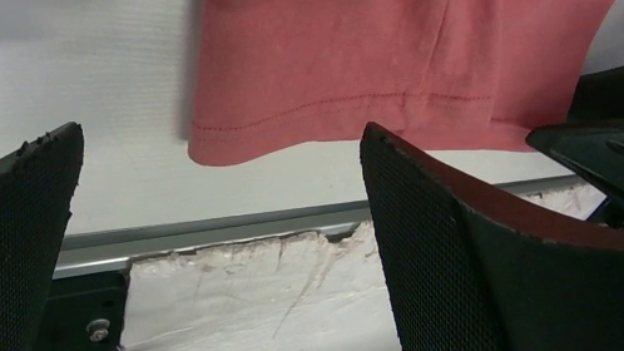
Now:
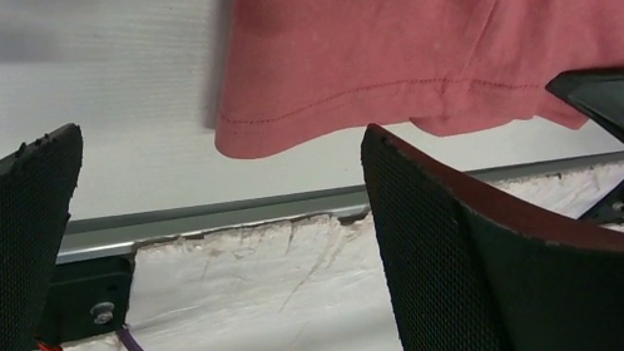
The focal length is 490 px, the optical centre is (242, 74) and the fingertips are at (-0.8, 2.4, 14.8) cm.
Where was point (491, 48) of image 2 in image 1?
[444, 61]
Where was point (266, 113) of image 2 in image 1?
[234, 120]
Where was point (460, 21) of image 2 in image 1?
[414, 37]
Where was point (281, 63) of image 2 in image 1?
[247, 71]
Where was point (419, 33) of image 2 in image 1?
[376, 48]
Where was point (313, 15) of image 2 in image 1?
[276, 28]
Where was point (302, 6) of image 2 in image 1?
[265, 19]
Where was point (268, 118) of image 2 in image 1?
[236, 126]
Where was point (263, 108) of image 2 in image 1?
[231, 115]
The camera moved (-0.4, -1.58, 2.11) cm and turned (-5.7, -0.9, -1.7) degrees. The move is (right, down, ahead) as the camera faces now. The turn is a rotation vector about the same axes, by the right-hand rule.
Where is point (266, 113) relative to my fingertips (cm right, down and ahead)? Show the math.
Match in image 1: (234, 120)
Lens distortion: small
Without the rotation = (234, 120) rotated by (5.7, 0.9, 1.7) degrees = (241, 71)
Shift in y = 71 - 113 = -42 px
Pixels from centre = 71 - 74 = -3 px
Depth = (focal length × move down - pixels from centre × move ahead) / shift = (490 × (-1.58) - (-3) × 2.11) / (-42) = (-774.2 - (-6.33)) / (-42) = -767.87 / (-42) = 18.3 cm
Right of the camera = (x - centre x) × depth / focal length = (266 - 242) × 18.3 / 490 = 0.9 cm
Down from the camera = (y - centre y) × depth / focal length = (113 - 74) × 18.3 / 490 = 1.5 cm
From the fingertips = (right, down, depth) - fingertips = (0.9, 1.5, 18.3) - (-0.8, 2.4, 14.8) = (1.7, -0.9, 3.5) cm
Would the fingertips close on that exact spot? no
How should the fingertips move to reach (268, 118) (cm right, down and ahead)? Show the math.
Match in image 1: (236, 126)
Lens distortion: small
Without the rotation = (236, 126) rotated by (5.7, 0.9, 1.7) degrees = (243, 77)
Shift in y = 77 - 118 = -41 px
Pixels from centre = 77 - 74 = 3 px
Depth = (focal length × move down - pixels from centre × move ahead) / shift = (490 × (-1.58) - 3 × 2.11) / (-41) = (-774.2 - 6.33) / (-41) = -780.53 / (-41) = 19.0 cm
Right of the camera = (x - centre x) × depth / focal length = (268 - 242) × 19.0 / 490 = 1.0 cm
Down from the camera = (y - centre y) × depth / focal length = (118 - 74) × 19.0 / 490 = 1.7 cm
From the fingertips = (right, down, depth) - fingertips = (1.0, 1.7, 19.0) - (-0.8, 2.4, 14.8) = (1.8, -0.7, 4.2) cm
Would the fingertips close on that exact spot? no
